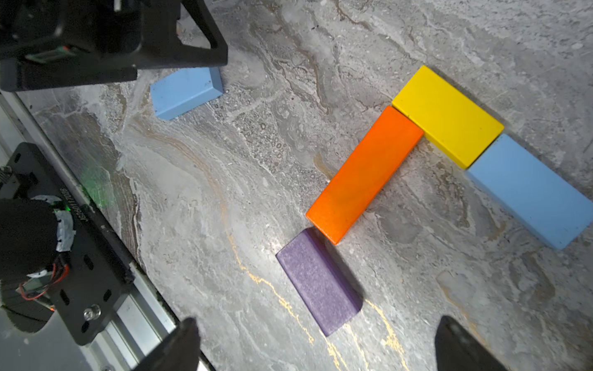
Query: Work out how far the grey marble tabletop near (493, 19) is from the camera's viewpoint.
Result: 17.1 cm
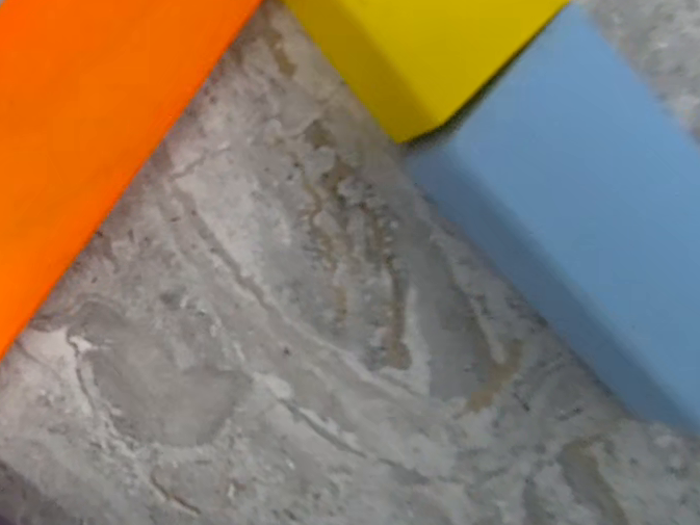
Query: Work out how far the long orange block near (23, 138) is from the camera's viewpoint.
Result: 9.1 cm
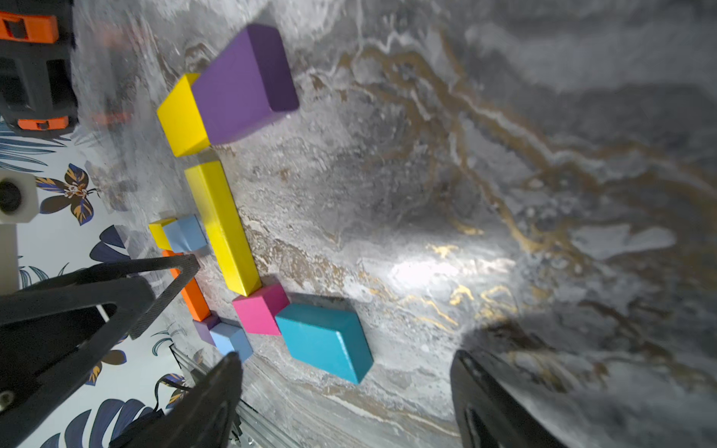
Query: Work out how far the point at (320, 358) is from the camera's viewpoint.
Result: 14.2 cm
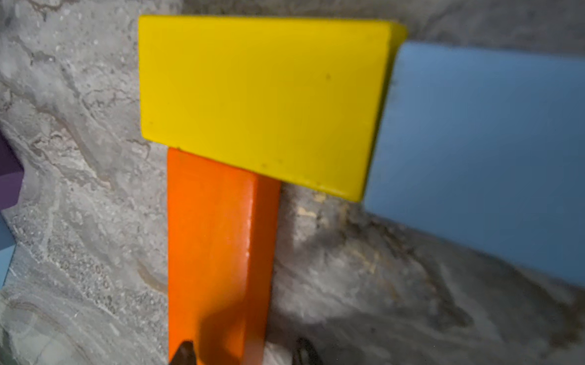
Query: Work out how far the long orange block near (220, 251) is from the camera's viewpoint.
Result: 8.5 cm
